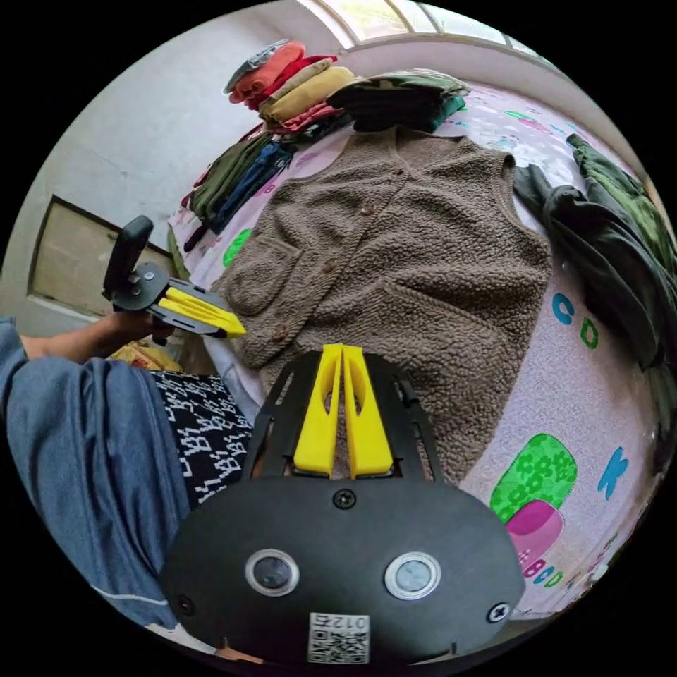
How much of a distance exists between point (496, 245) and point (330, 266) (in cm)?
22.8

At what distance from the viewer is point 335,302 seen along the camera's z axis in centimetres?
24.5

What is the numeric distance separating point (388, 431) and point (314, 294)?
0.221 metres

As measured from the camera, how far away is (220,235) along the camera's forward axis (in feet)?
1.630

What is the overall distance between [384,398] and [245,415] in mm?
287

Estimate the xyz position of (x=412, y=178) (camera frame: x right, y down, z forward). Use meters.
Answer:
(0.123, -0.287, 0.256)

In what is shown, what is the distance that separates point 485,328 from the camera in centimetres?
17.9

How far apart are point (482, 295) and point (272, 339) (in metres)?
0.264

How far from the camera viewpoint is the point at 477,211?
0.203 metres

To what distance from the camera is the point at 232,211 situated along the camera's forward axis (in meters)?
0.493

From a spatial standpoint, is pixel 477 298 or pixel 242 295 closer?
pixel 477 298

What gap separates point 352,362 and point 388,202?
0.292 m

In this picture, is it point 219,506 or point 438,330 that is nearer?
point 219,506

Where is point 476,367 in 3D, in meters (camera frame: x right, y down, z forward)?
(0.132, 0.021, 0.167)

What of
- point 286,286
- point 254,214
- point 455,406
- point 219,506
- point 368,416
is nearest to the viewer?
point 219,506

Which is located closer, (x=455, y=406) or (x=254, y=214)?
(x=455, y=406)

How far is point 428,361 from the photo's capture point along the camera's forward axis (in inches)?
7.03

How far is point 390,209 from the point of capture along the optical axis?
0.255m

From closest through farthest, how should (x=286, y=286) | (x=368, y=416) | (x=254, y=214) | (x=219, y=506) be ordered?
(x=219, y=506) < (x=368, y=416) < (x=286, y=286) < (x=254, y=214)

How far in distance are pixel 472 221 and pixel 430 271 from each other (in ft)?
0.368

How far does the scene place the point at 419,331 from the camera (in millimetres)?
205

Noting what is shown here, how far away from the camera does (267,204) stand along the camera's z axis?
14.38 inches

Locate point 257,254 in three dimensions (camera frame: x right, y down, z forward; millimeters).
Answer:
(-163, -176, 340)
